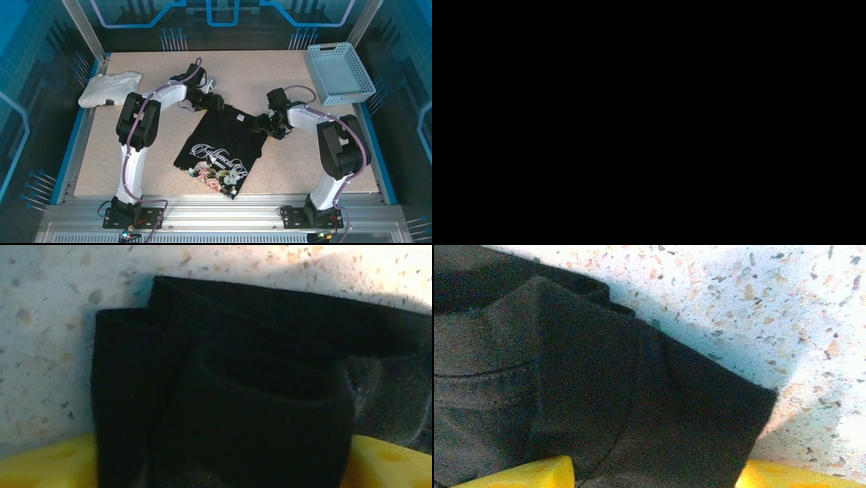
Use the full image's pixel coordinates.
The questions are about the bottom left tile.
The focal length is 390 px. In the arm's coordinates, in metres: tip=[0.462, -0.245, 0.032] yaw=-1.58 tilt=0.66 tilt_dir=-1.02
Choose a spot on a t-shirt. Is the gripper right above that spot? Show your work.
T-shirt: at (249, 402)
Spot straight below the gripper: (225, 454)
Gap right in the image ≈ -0.003 m
Gap up in the image ≈ 0.018 m
Image right, in the arm's axes = (cos(yaw), sin(yaw)) = (cos(-1.58), sin(-1.58)) = (-0.009, -1.000)
Image up, in the arm's axes = (-sin(yaw), cos(yaw)) = (1.000, -0.009)
Move = gap right × image right + gap up × image up = -0.003 × (-0.009, -1.000) + 0.018 × (1.000, -0.009) = (0.018, 0.003) m
Target = tip + move = (0.462, -0.245) + (0.018, 0.003) = (0.480, -0.242) m
Length of the move = √(0.018² + 0.003²) = 0.018 m
Lined up (within 0.02 m)? 0.018 < 0.02, so yes
